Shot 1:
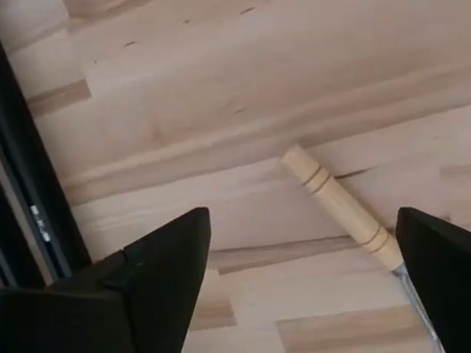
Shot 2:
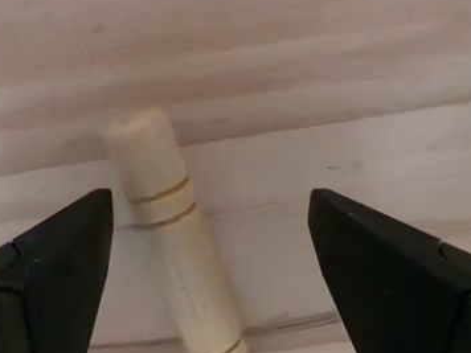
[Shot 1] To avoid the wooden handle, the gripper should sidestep left.
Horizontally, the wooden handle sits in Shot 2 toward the left.
